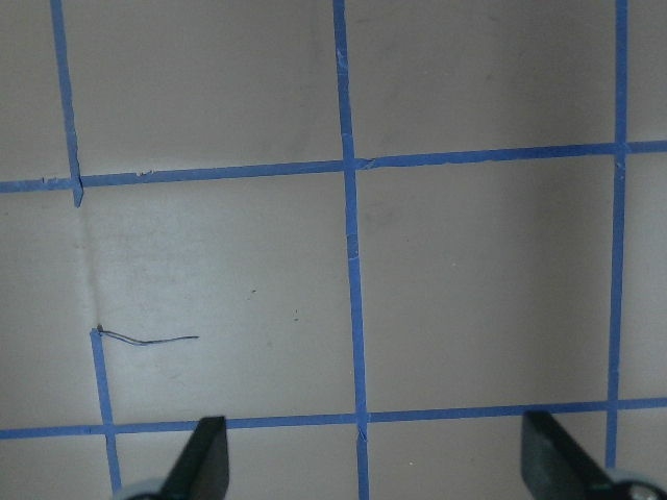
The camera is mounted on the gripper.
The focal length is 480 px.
Depth estimate for the spot at pixel 430,293, please.
44.6 cm

Along the viewing direction, how far away is the spot at pixel 101,213?
43.7 cm

How far away from the viewer does the spot at pixel 288,470 sit?
47.4 cm

